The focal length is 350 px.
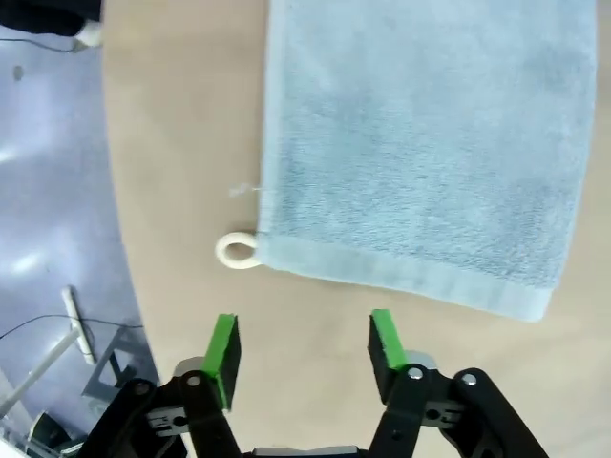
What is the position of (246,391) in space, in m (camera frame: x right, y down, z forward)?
(-0.042, 0.117, 0.241)

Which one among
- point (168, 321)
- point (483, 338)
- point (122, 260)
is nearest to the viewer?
point (483, 338)

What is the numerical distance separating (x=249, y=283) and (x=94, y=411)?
1469 mm

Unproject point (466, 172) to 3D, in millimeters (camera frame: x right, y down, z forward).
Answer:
(82, -32, 160)

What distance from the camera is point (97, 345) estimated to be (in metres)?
1.55

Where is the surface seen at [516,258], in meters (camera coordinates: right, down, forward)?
(0.121, 0.012, 0.171)

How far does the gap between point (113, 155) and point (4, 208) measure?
1887 mm

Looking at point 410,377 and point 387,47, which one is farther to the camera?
point 387,47

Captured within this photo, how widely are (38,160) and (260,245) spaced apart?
1.58 meters

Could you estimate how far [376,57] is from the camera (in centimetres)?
14.5

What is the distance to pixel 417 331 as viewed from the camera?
199 millimetres

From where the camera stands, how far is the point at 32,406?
2.16 meters

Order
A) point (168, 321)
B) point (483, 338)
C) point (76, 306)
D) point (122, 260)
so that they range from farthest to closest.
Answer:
point (76, 306) > point (122, 260) > point (168, 321) > point (483, 338)

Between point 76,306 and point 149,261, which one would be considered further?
point 76,306

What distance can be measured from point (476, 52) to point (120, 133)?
19.7 centimetres

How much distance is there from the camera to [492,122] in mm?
148

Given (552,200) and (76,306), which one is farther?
(76,306)

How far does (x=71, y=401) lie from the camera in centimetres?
190.8

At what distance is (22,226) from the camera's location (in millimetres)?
1366

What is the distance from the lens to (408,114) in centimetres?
15.4

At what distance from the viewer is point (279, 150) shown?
0.557 feet

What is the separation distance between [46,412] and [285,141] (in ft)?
11.01

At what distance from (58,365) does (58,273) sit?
2.680ft
